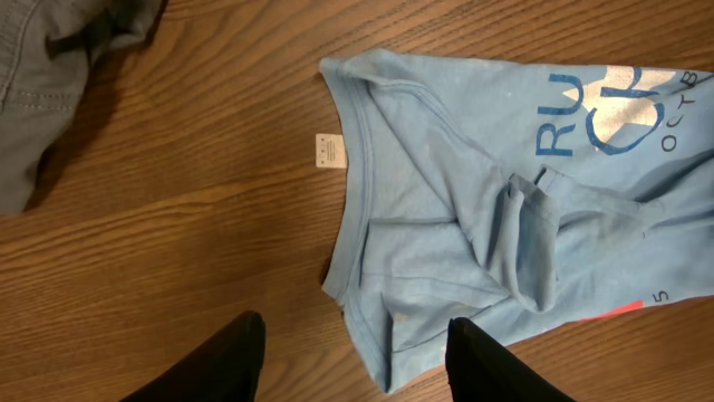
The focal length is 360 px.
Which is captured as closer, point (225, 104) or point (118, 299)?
point (225, 104)

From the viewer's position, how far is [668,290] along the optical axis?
324 mm

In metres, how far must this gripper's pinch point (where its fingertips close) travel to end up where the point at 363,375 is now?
0.258

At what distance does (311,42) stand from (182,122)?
116mm

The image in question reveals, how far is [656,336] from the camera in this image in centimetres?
33.4

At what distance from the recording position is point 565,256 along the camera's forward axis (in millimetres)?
310

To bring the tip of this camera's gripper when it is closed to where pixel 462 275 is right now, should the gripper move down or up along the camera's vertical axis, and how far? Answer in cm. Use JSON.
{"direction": "down", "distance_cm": 2.9}

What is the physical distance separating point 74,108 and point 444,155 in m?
0.254

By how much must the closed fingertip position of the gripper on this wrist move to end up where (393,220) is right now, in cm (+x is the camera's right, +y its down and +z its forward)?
(2.9, -1.8, 20.5)

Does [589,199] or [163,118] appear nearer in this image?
[163,118]

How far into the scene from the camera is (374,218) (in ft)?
0.980

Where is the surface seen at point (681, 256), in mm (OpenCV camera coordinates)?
(287, 48, 319)

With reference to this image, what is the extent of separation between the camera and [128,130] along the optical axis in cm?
27.6

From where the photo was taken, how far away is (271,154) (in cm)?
28.5

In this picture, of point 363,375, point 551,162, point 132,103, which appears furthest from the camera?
point 363,375

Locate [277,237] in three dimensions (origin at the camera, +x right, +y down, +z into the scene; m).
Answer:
(-0.067, 0.029, 0.297)

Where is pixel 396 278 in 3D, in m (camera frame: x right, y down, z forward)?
(0.032, 0.065, 0.307)

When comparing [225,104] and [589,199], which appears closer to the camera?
[225,104]

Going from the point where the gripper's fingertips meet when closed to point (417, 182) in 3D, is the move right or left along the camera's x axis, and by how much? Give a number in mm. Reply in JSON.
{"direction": "right", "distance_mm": 49}

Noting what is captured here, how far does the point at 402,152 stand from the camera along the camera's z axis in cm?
29.1

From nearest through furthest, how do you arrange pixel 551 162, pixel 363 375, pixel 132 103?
1. pixel 132 103
2. pixel 551 162
3. pixel 363 375

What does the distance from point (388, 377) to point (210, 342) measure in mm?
280

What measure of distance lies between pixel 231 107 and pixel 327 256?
140mm

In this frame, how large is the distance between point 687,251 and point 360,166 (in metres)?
0.301

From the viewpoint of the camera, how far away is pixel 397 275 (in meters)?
0.307

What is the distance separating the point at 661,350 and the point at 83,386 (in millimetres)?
522

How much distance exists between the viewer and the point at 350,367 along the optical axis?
0.320m
